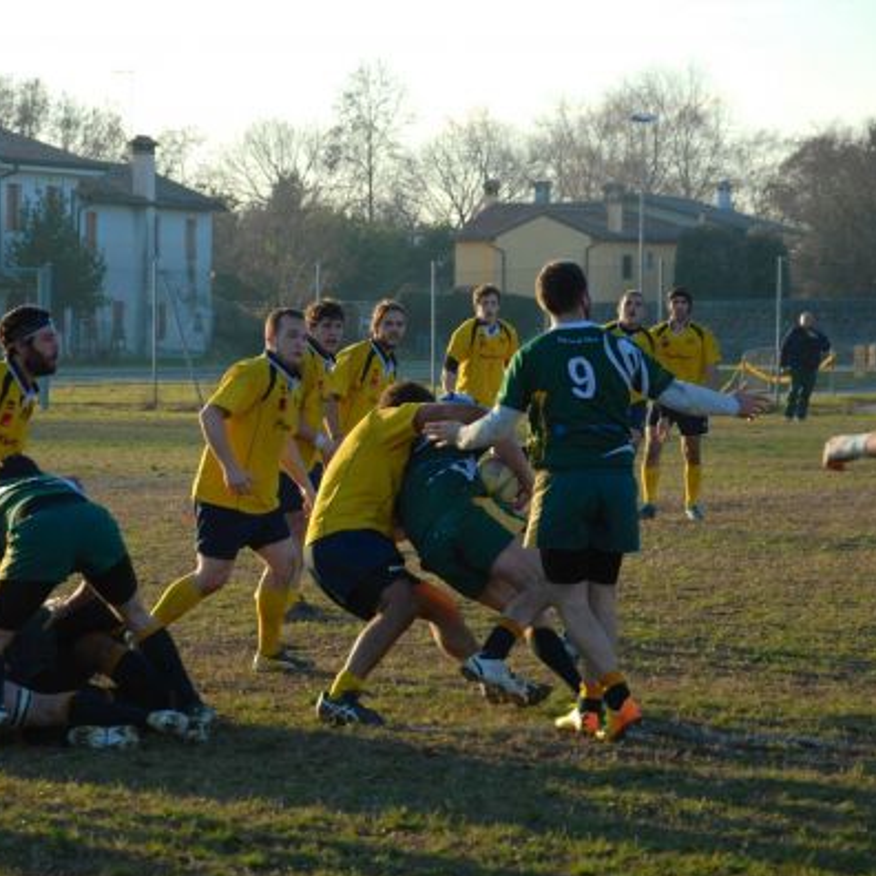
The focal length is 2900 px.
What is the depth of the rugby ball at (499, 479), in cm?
1415.1
